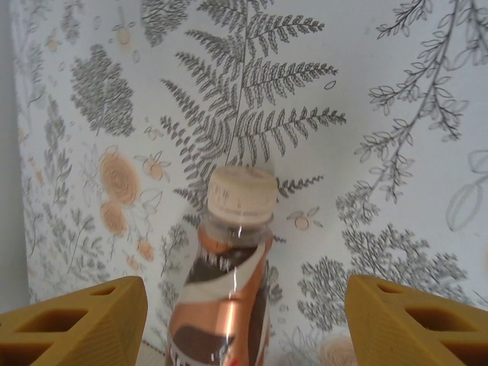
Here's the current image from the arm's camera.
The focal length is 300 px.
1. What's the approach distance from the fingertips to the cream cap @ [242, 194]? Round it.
4 cm.
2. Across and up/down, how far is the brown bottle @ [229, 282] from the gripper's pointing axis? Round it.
Move the gripper 1 cm left and 3 cm down.
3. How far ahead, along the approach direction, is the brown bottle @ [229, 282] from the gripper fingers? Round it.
3 cm or so.
